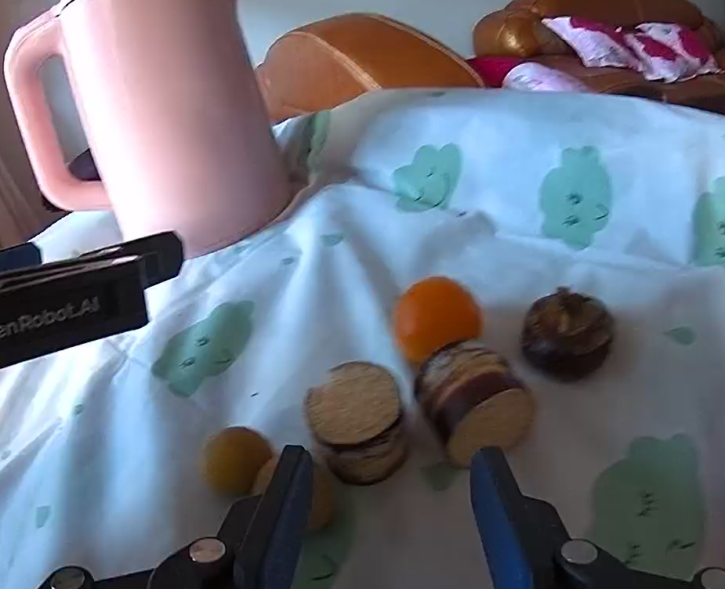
(1) Camera-to-spot at (x=618, y=576) range?
Solution: 5.6 centimeters.
(2) What's the z-distance of the spot at (x=393, y=398) from the camera?
Solution: 15.0 centimeters.
(3) The spot at (x=295, y=206) or the spot at (x=612, y=67), farther from camera?
Solution: The spot at (x=612, y=67).
(4) When you look at this picture and think about how far things are from the camera, which would you say is nearer, the spot at (x=342, y=544) or the spot at (x=48, y=37)?
Solution: The spot at (x=342, y=544).
